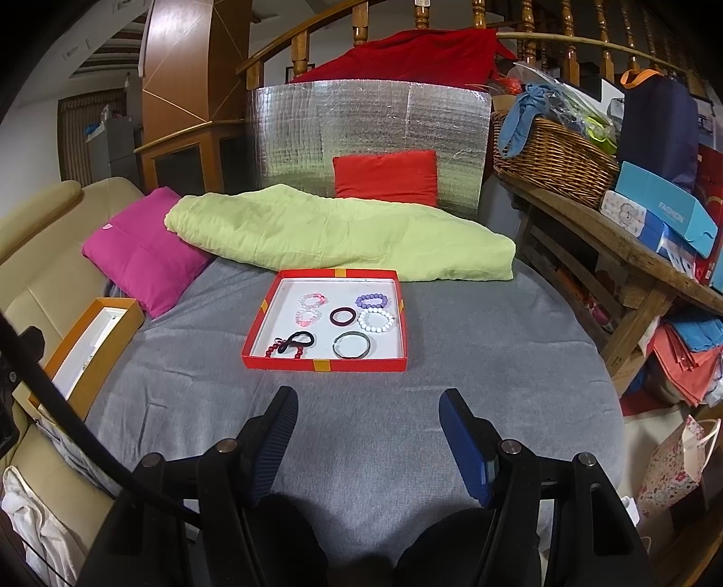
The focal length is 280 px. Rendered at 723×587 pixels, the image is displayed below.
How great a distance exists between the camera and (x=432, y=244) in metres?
0.645

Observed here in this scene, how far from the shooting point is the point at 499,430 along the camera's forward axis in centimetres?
34.0

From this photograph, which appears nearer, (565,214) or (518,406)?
(518,406)

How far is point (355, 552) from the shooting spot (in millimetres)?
236

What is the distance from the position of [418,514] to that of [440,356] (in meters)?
0.260

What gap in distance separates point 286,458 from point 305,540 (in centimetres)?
11.3

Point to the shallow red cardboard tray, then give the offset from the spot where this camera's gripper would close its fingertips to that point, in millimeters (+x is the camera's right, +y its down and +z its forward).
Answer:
[324, 364], offset (-65, 33, 287)

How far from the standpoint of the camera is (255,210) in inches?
26.87

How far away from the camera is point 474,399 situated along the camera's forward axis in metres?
0.384

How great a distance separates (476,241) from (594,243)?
1.001ft

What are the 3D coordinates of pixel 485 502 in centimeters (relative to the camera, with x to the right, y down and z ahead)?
(3.4, 5.3, 6.2)

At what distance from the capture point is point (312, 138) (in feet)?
3.146

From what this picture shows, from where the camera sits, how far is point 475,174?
973 millimetres

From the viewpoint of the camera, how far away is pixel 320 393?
1.295ft

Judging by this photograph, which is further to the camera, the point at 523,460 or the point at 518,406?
the point at 518,406

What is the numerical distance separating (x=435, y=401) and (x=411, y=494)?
0.144 metres

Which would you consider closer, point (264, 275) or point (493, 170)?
point (264, 275)

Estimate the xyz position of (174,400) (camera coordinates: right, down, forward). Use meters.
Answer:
(-0.318, 0.136, 0.365)
